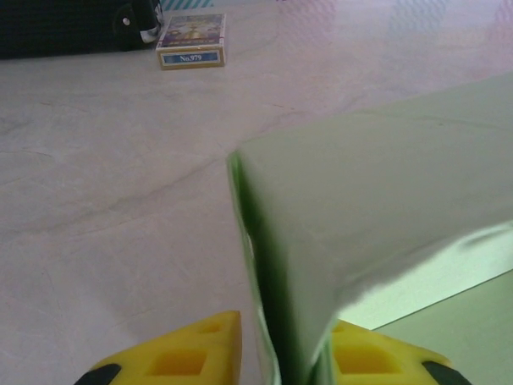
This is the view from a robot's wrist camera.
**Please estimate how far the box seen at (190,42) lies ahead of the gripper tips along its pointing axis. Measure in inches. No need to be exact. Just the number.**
10

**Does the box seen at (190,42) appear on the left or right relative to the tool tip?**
left

